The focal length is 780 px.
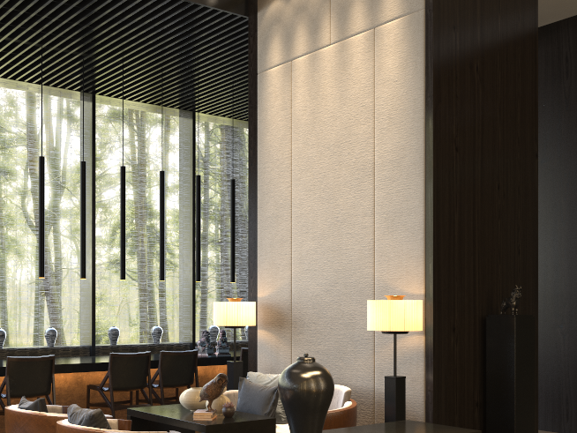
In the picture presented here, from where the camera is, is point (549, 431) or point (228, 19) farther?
point (549, 431)

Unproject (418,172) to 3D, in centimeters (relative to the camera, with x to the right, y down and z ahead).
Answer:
(92, -30, 572)

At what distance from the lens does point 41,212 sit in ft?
26.2

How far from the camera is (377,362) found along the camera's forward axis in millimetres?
5856

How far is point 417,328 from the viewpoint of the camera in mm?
5272

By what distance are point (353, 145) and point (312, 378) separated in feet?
8.42

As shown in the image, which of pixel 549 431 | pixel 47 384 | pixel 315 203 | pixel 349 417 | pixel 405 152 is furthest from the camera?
pixel 549 431

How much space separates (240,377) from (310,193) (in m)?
1.63

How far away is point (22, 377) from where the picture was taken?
22.6ft

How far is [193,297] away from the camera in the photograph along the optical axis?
10.5m

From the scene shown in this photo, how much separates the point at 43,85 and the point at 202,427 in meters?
5.91

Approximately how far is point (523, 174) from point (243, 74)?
3.96 metres

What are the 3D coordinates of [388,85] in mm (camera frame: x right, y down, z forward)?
(733, -954, 6010)

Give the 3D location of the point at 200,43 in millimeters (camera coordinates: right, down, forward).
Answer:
(-908, -1759, 8210)

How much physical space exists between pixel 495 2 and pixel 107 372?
4.73 metres

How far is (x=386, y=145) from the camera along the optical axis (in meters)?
5.97

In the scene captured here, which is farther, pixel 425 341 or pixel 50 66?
pixel 50 66

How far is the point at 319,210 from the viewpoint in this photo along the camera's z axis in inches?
255

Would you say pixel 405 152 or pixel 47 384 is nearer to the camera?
pixel 405 152

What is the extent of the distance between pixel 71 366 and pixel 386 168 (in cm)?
384

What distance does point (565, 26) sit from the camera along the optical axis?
27.5 ft

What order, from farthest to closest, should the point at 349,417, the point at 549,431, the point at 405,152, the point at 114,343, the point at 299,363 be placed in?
1. the point at 114,343
2. the point at 549,431
3. the point at 405,152
4. the point at 349,417
5. the point at 299,363

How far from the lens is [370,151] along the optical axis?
610 centimetres
